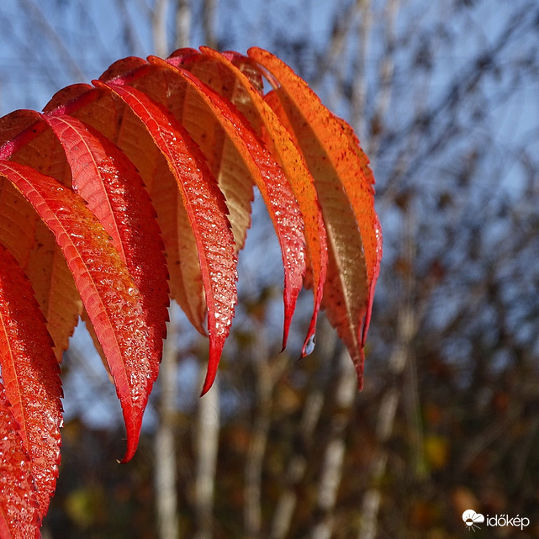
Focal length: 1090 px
Query: Please estimate how far the orange leaflet @ (336, 197) lies from the red leaf @ (196, 210).
Result: Estimated: 0.050 m.
Query: From where this photo was taken, how far away is the orange leaflet @ (336, 197)?
Result: It's 0.292 m away.
